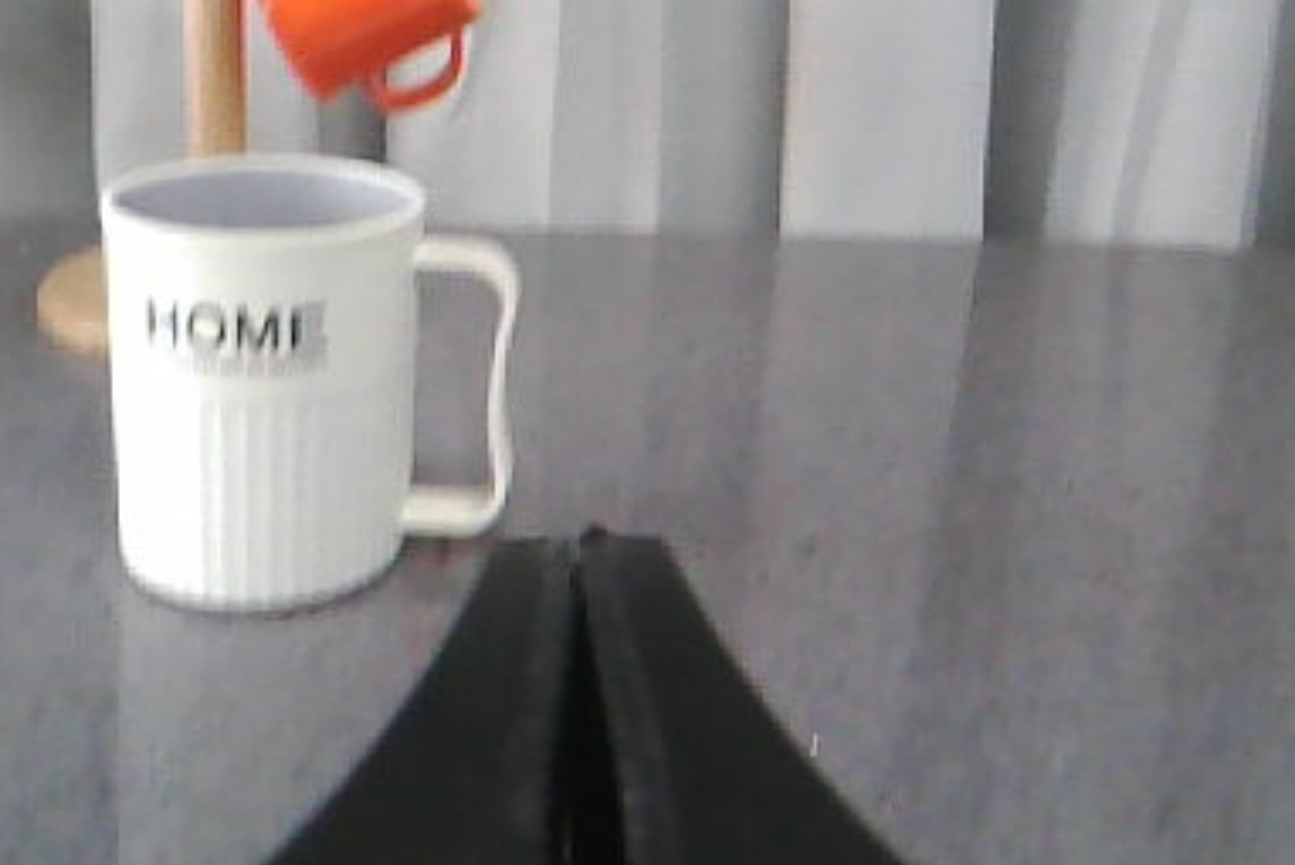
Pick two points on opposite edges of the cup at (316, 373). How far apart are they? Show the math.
Actual size ≈ 12.3 cm
Endpoints: (304, 156), (329, 596)
Size in the image = sqrt((329 - 304)^2 + (596 - 156)^2) = 441 px
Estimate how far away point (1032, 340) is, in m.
0.648
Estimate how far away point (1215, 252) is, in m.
0.773
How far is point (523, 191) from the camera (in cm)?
76.5
